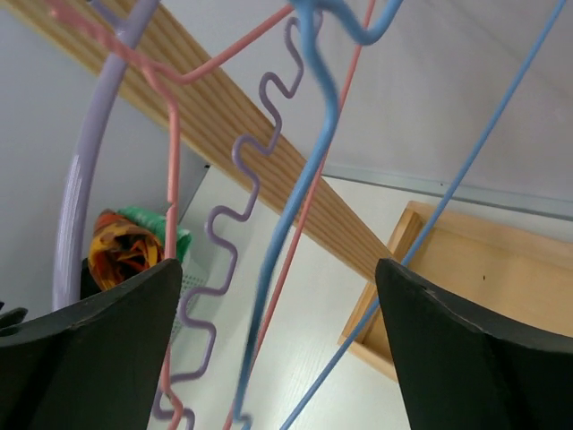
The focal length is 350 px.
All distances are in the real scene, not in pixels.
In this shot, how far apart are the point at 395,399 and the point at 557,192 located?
352 mm

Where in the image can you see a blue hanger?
[330, 120]

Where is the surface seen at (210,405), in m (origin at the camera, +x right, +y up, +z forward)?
(-0.133, -0.330, 0.613)

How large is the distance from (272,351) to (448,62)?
0.492 meters

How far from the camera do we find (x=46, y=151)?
696 mm

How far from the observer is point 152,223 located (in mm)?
645

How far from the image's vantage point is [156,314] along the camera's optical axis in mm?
120

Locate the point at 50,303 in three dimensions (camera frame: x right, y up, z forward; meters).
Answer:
(-0.521, -0.188, 0.767)

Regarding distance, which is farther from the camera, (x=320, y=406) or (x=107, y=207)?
(x=107, y=207)

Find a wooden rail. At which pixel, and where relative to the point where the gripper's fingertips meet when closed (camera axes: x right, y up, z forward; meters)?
[225, 112], offset (-0.033, 0.083, 0.059)

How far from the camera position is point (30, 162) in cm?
68.1

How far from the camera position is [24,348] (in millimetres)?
60

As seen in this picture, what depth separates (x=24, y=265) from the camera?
71.2 cm

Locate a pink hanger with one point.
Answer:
[173,179]

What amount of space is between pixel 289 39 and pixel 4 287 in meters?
0.725

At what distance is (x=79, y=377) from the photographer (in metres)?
0.076

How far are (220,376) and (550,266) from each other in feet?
1.762

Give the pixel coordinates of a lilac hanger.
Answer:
[76, 179]

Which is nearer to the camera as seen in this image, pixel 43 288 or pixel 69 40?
pixel 69 40

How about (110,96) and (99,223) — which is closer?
(110,96)

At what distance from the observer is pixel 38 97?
2.179 ft
